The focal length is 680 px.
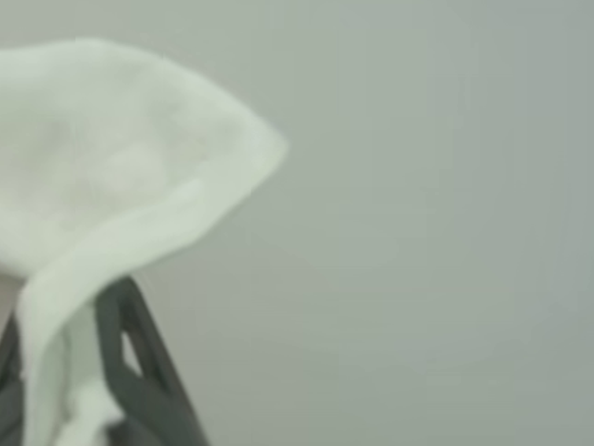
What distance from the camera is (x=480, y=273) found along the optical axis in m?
0.273

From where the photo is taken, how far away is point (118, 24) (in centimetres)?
22.1

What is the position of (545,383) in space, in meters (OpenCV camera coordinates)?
(0.090, 0.062, 0.292)

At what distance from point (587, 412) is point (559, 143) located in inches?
4.30

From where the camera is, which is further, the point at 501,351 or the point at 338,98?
the point at 501,351

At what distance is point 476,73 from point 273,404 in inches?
5.50

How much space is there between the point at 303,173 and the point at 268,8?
57 millimetres

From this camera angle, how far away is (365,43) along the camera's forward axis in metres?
0.239

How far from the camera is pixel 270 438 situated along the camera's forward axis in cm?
28.1

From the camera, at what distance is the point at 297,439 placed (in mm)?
283

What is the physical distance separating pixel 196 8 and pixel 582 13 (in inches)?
4.75

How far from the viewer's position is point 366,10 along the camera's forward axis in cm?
23.6

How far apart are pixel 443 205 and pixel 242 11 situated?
9.8 cm

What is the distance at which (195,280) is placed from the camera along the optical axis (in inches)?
10.00

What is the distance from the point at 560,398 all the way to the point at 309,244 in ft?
0.384

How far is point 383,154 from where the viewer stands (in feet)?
0.827

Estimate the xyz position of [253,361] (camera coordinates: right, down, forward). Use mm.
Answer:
(-17, 54, 269)

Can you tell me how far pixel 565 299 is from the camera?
0.282 m

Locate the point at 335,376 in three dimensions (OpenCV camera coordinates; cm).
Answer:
(1.4, 6.0, 27.7)
